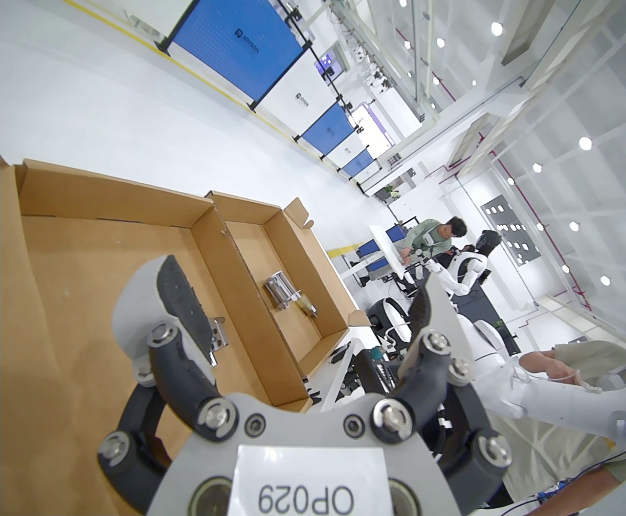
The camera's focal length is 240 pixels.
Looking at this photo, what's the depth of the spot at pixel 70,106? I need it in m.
Approx. 1.046 m
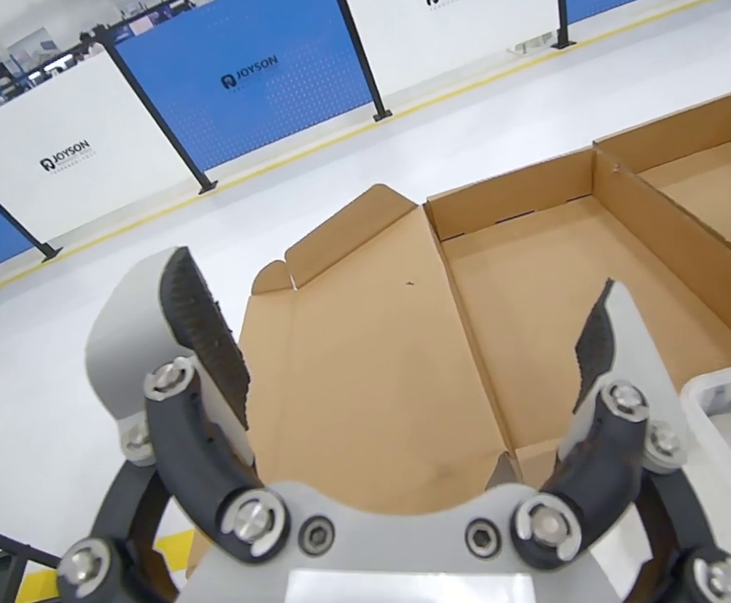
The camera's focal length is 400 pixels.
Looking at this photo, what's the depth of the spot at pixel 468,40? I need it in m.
Approx. 2.457 m
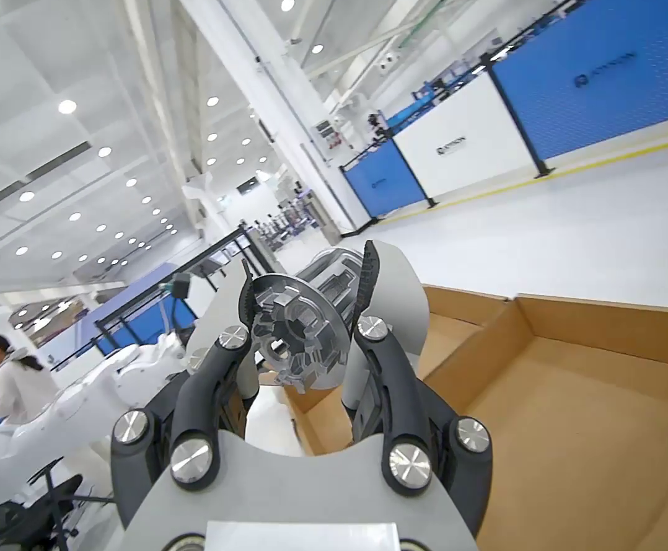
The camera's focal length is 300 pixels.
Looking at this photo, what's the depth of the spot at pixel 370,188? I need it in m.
Approx. 4.686 m
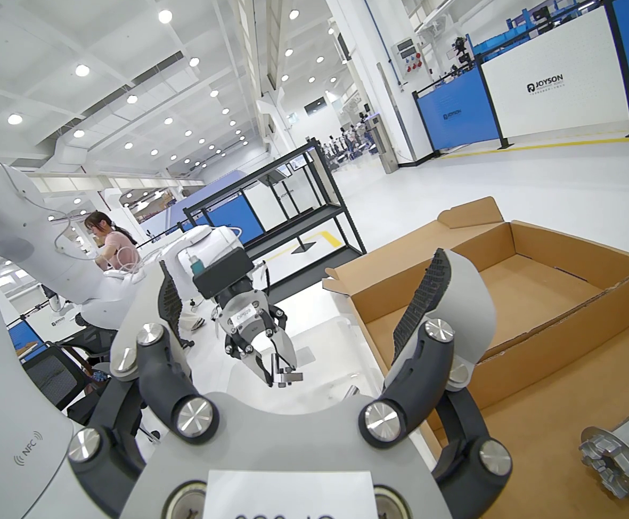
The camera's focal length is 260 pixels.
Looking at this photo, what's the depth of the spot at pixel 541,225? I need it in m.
Approx. 1.641 m
